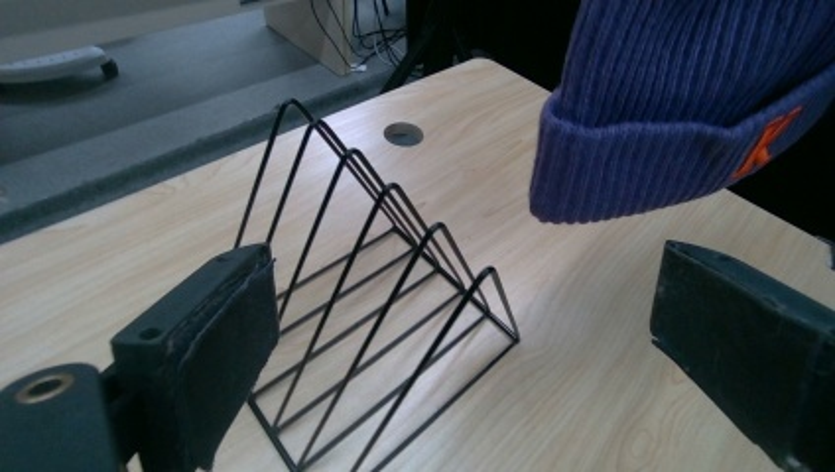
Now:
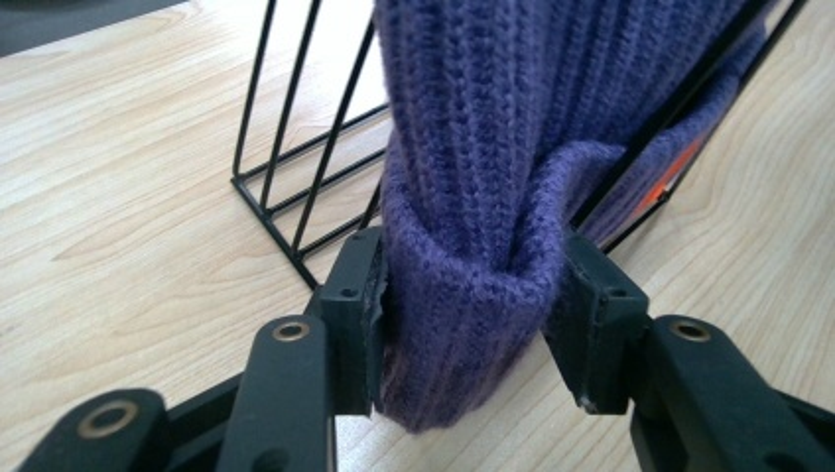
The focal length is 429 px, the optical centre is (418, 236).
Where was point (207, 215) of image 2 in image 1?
hidden
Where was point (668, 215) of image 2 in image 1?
[518, 354]
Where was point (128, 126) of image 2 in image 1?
[131, 291]
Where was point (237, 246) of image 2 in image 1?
hidden
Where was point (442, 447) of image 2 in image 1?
out of view
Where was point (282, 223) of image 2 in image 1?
hidden
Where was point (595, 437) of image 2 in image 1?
out of view
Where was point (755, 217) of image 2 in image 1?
[578, 353]
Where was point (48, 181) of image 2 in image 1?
[71, 340]
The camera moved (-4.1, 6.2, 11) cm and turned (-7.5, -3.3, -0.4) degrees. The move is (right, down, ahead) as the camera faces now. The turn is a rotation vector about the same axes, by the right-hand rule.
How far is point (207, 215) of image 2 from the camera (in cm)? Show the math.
Match in image 1: hidden, so can't triangulate
Depth ≈ 22.3 cm
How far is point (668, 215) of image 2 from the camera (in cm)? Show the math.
Match in image 1: (518, 354)
Lens distortion: small
Without the rotation = (518, 354) rotated by (7.5, 3.3, 0.4) degrees = (541, 297)
Parallax in x = 541 - 668 = -127 px
Pixels from centre = 541 - 418 = 123 px
Depth = (focal length · move right - pixels from centre · move ahead) / parallax = (429 · (-4.1) - 123 · 11) / (-127) = (-1758.9 - 1353) / (-127) = -3111.9 / (-127) = 24.5 cm
